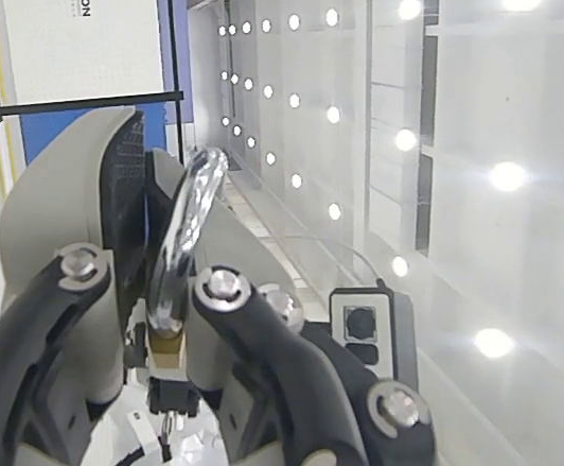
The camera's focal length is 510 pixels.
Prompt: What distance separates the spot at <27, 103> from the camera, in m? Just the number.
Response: 2.89

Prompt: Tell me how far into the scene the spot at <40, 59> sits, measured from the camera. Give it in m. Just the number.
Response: 2.79

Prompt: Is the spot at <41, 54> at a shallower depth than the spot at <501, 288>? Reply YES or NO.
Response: YES

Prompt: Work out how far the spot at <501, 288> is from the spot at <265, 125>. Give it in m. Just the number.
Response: 6.12

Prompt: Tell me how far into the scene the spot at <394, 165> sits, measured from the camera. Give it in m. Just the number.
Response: 10.22

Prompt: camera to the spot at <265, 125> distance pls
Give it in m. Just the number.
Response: 12.37

